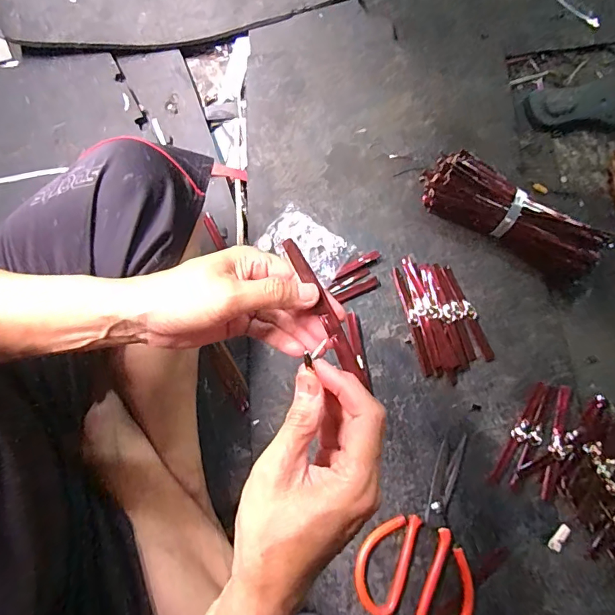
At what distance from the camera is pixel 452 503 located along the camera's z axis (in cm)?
57.5

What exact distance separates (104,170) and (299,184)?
316mm

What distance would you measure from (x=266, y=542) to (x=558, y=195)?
0.704 metres

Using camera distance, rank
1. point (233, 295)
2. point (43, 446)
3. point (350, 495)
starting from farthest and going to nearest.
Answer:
point (43, 446)
point (233, 295)
point (350, 495)

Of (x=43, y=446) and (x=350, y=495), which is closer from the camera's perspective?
(x=350, y=495)

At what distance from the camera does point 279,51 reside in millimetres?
695

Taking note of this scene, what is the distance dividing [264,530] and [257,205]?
474mm

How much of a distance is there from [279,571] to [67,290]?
227 millimetres

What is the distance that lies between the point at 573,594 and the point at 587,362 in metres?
0.277

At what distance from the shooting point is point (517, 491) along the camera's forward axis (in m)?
0.587

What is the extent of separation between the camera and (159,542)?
1.366 ft

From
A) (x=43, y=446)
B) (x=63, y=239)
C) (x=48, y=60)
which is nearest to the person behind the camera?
(x=63, y=239)

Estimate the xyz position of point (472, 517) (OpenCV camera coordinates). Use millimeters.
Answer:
(196, 248, 577)

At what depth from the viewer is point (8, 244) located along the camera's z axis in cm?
40.4

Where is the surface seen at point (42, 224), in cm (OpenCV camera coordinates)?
(-25.6, -8.0, 40.3)

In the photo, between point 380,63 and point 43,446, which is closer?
point 43,446

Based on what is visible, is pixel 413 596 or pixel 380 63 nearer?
pixel 413 596

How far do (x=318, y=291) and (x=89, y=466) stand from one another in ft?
1.046

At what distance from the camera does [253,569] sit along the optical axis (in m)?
0.260

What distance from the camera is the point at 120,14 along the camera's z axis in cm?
68.2

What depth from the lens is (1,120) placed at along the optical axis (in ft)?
1.976

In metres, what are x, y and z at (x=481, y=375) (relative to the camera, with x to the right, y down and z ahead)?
(0.229, 0.088, 0.623)

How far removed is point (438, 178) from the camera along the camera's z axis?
642 millimetres
